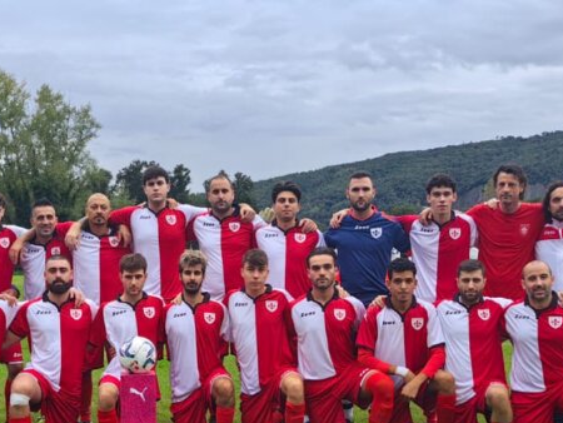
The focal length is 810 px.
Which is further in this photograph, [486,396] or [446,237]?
[446,237]

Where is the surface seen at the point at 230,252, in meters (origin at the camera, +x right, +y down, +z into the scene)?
(-0.37, 0.30, 5.85)

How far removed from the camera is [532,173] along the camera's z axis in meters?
79.3

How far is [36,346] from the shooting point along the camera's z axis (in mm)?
5115

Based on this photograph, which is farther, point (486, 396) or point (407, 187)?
point (407, 187)

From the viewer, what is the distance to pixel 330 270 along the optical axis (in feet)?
17.4

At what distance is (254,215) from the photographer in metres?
5.91

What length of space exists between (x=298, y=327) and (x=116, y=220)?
1.61 meters

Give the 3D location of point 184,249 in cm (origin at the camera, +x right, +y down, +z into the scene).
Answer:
(-72, 29, 598)

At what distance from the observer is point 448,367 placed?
518 cm

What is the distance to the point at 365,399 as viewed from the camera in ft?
16.9

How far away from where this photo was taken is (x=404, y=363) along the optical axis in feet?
17.4

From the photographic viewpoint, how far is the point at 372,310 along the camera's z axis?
530 centimetres

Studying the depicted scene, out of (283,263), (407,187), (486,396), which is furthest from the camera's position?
(407,187)

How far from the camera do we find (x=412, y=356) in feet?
17.4

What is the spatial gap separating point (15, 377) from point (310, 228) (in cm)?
231

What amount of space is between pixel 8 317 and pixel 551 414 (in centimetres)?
349

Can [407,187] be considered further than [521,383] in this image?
Yes

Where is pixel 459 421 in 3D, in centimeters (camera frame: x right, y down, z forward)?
(109, 130, 507)

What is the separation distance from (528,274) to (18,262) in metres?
3.46

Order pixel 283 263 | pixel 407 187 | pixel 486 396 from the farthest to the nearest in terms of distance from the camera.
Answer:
pixel 407 187 > pixel 283 263 > pixel 486 396

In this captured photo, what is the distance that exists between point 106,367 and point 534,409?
2.71 metres

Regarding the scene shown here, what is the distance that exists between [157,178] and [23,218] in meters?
33.6
